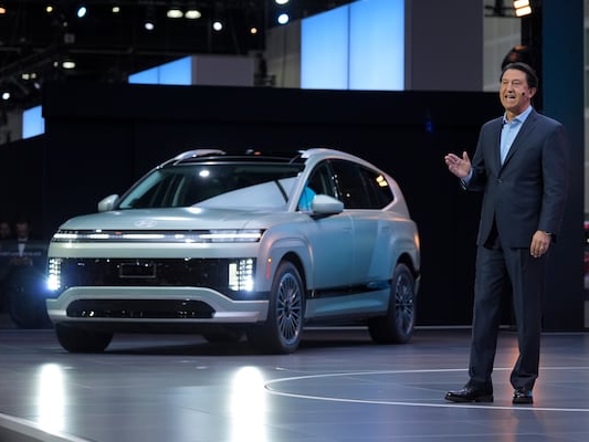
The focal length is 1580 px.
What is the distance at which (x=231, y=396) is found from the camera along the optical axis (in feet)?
29.7

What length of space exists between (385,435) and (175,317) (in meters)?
6.03

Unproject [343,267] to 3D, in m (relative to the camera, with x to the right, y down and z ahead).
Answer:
(0.45, 0.44, 14.69)

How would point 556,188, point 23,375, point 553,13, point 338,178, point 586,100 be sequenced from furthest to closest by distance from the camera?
point 586,100 > point 553,13 > point 338,178 > point 23,375 > point 556,188

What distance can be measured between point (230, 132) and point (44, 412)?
11850mm

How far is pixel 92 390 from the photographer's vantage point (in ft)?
31.3

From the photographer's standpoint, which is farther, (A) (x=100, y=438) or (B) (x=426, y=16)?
(B) (x=426, y=16)

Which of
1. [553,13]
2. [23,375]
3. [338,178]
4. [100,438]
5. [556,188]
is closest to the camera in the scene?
[100,438]

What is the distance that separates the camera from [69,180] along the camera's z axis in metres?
19.3

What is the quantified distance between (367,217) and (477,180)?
6.23 meters

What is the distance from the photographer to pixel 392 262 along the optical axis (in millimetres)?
15604

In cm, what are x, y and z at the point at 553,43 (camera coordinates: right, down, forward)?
(296, -203, 1808)

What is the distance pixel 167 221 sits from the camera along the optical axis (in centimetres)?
1310

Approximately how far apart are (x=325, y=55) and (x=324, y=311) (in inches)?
347

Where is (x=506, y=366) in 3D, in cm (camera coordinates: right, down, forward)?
(164, 113, 1224)

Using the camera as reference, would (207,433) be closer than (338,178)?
Yes

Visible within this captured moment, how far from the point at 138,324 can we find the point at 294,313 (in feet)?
4.83

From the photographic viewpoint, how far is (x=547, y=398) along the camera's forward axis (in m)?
9.13

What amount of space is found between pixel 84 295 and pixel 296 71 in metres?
41.7

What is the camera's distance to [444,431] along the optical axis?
7.27m

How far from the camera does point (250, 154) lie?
1484cm

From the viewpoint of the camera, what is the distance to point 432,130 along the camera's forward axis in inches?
788
